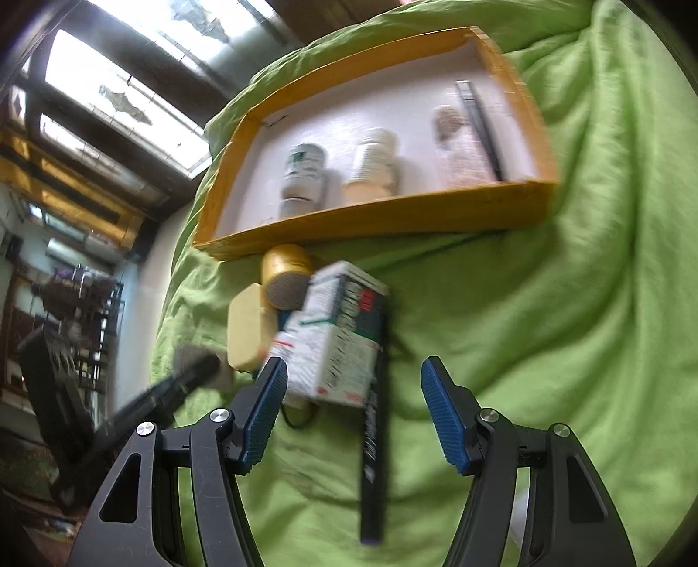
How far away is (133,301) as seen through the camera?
1.98 metres

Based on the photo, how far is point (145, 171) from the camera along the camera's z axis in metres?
1.41

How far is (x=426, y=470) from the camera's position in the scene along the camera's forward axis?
11.6 cm

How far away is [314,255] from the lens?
0.661 ft

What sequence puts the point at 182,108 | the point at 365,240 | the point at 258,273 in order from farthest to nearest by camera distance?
the point at 182,108 > the point at 258,273 > the point at 365,240

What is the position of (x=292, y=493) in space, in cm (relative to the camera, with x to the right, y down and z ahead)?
(-4.4, 14.8, 15.8)

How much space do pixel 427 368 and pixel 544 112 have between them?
0.729 feet

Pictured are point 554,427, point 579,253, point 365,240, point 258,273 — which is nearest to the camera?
point 554,427

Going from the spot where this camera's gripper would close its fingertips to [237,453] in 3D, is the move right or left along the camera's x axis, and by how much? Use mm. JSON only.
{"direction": "left", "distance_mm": 34}

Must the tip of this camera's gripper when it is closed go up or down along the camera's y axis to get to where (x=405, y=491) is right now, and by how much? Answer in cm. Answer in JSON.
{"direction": "down", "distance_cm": 7.0}

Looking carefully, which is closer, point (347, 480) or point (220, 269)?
point (347, 480)

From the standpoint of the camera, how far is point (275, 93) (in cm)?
27.0

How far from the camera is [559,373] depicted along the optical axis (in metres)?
0.10

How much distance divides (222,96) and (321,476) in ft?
4.83

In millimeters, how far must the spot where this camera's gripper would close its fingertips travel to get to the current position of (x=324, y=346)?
18

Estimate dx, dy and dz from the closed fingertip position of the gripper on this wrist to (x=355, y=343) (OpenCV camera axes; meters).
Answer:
(0.001, -0.011, 0.012)

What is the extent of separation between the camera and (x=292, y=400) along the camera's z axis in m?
0.15

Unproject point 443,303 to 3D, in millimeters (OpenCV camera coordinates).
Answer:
(54, 5, 152)

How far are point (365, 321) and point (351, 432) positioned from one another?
0.07 metres

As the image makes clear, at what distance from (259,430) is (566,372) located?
0.465 feet

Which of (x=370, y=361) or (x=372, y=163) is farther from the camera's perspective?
(x=372, y=163)

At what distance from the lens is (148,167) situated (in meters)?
1.37

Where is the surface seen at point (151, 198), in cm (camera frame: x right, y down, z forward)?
(-175.3, -85.0, 175.3)

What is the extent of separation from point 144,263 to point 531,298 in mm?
2942

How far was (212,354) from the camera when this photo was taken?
178 mm

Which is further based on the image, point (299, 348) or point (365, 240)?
point (365, 240)

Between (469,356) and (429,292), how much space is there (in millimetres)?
46
